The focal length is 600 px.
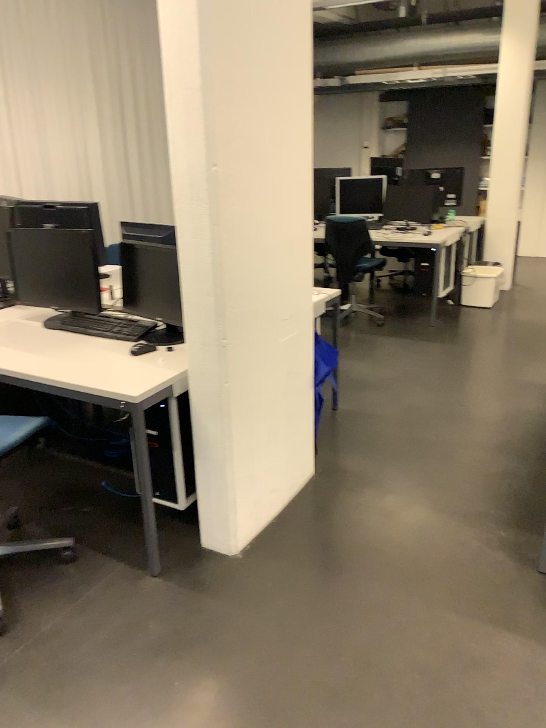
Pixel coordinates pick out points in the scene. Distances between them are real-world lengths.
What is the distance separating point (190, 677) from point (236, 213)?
4.75 ft

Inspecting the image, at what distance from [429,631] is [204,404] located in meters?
1.06

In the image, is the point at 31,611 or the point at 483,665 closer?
the point at 483,665

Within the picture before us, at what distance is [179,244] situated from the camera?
199 cm

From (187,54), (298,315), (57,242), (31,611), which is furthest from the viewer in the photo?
(57,242)

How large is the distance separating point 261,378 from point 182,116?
0.97m

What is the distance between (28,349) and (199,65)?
1.37 meters

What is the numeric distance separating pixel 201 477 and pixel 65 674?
78 cm

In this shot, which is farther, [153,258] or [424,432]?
[424,432]

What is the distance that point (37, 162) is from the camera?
476 centimetres

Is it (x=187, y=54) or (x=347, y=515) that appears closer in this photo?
(x=187, y=54)

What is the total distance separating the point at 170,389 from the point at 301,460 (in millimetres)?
832

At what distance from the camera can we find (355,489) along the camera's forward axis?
9.11 feet

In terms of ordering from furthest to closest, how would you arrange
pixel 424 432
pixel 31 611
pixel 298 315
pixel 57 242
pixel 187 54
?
pixel 424 432, pixel 57 242, pixel 298 315, pixel 31 611, pixel 187 54

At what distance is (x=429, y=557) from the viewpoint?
230cm

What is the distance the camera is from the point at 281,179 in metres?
2.23

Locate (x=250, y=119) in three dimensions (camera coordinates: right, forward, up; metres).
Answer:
(-0.07, 2.00, 0.78)

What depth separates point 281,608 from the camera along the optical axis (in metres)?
2.06

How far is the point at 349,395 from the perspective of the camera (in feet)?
12.5

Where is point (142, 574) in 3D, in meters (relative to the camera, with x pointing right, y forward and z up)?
(-0.48, 2.23, -0.81)

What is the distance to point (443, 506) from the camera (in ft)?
8.59

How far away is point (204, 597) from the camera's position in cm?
212

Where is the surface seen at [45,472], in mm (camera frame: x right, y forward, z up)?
(-1118, 2980, -573)
